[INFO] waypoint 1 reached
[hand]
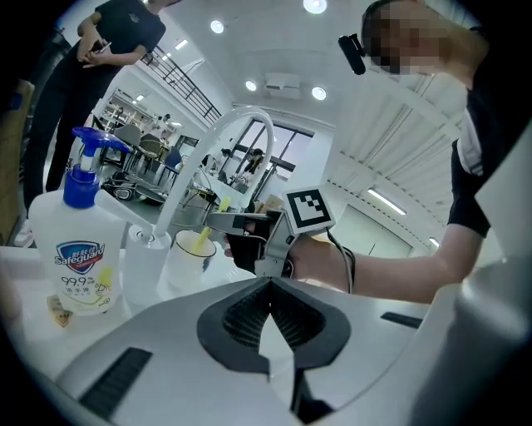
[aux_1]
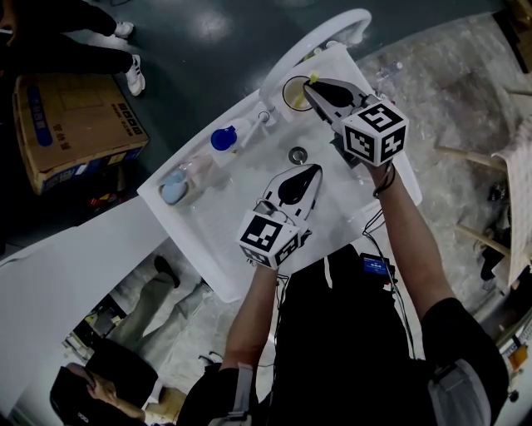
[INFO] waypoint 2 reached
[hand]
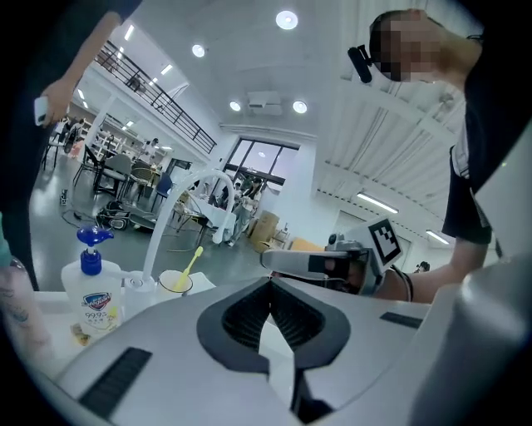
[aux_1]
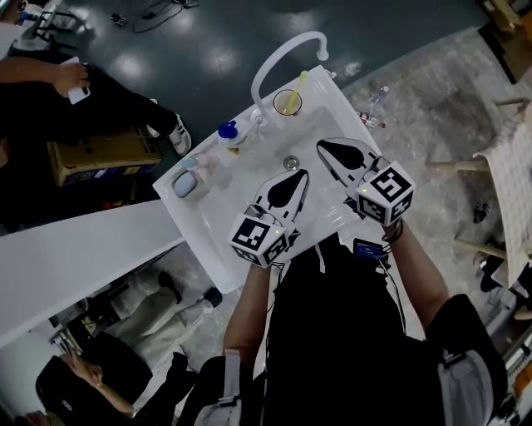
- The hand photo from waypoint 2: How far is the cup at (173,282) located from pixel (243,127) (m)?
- The straight-line distance between the cup at (173,282) and pixel (243,127) is 7.11 metres.
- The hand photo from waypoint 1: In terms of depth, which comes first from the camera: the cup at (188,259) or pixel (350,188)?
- Weighing the cup at (188,259) against pixel (350,188) for camera distance, the nearer is the cup at (188,259).
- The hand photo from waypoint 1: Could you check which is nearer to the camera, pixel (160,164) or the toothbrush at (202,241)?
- Between pixel (160,164) and the toothbrush at (202,241), the one more in the foreground is the toothbrush at (202,241).
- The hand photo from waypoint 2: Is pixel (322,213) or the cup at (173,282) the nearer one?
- Depth-wise, of pixel (322,213) and the cup at (173,282), the nearer is the cup at (173,282).
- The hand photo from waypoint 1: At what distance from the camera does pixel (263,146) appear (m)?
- The z-distance from the camera to pixel (263,146) is 5.43 metres.
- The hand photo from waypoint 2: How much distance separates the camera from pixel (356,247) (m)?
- From where the picture was taken, pixel (356,247) is about 0.13 metres away.
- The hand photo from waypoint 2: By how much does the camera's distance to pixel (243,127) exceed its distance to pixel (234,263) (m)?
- Compared with pixel (234,263), pixel (243,127) is farther from the lens by 3.69 metres.
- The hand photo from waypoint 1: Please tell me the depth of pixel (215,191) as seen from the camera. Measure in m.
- From where the picture was taken, pixel (215,191) is about 1.56 metres away.
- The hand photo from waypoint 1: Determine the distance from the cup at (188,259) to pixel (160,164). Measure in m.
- As the crow flies, the cup at (188,259) to pixel (160,164) is 4.17 metres.
